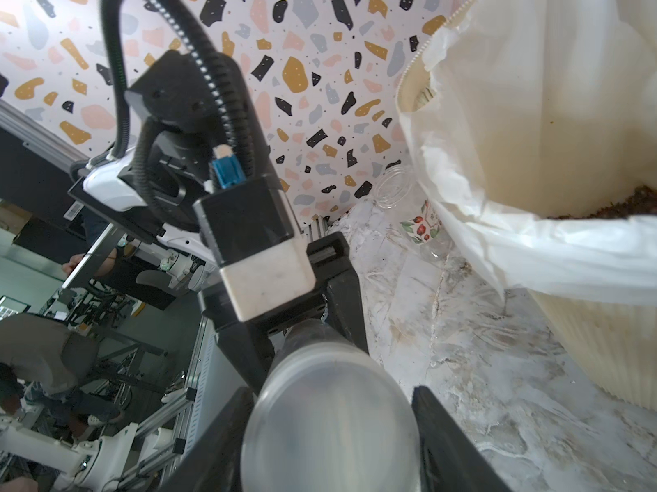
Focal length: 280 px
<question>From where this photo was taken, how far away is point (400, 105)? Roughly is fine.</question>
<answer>0.21 m</answer>
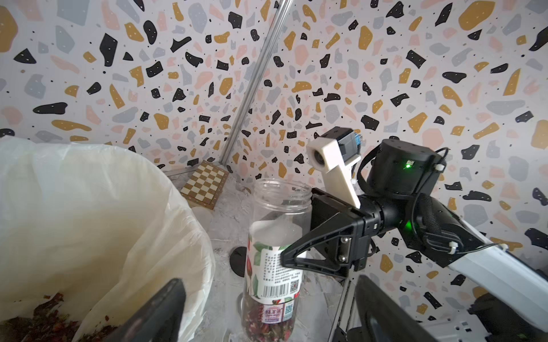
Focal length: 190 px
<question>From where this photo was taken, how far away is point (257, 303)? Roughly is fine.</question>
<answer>0.20 m</answer>
